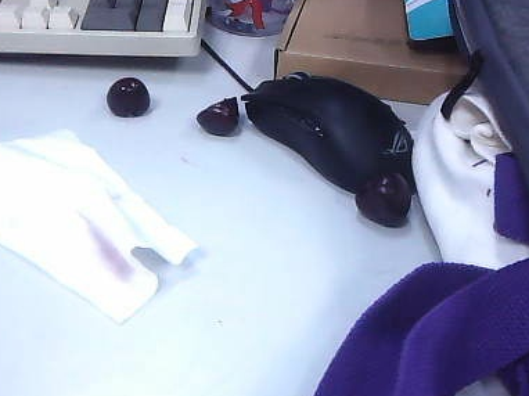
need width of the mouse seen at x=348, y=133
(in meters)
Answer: 0.055 m
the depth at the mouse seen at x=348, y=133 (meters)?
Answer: 0.364 m
